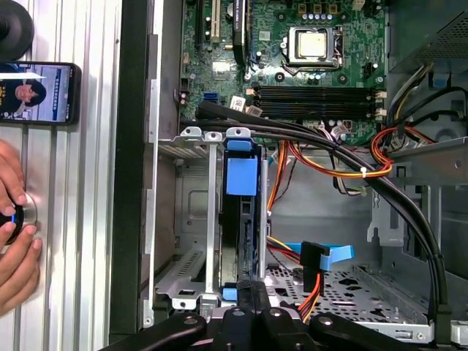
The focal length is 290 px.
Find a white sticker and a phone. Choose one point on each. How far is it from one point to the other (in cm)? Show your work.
White sticker: at (238, 102), depth ≈ 27.7 cm
Phone: at (39, 91), depth ≈ 36.4 cm
Gap in the image plane ≈ 25.4 cm
Depth gap = 36.4 − 27.7 = 8.7 cm
Total distance = √(gap in the image plane² + depth gap²) = √(25.4² + 8.7²) = 26.8 cm
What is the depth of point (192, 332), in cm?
10.1
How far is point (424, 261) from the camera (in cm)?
26.2
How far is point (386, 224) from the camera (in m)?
0.29
